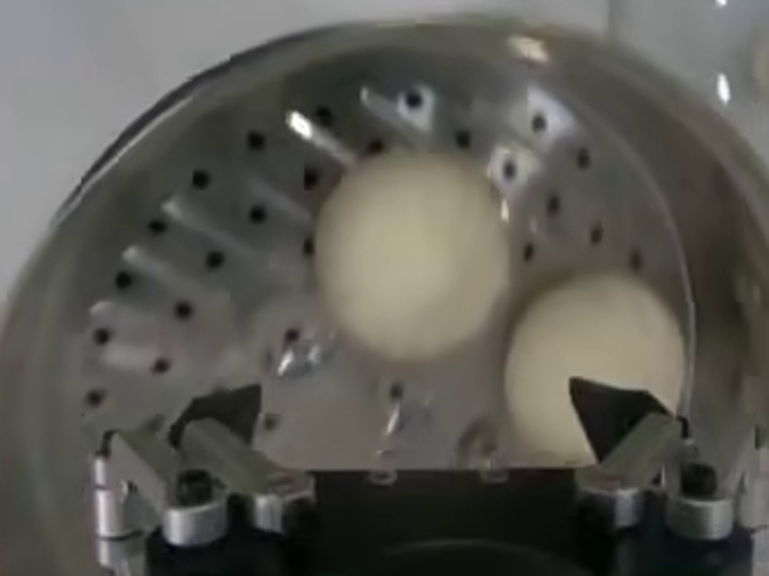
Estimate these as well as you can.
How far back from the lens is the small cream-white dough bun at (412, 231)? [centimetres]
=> Its depth is about 27.2 centimetres.
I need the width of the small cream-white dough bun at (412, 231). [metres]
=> Just about 0.071 metres.
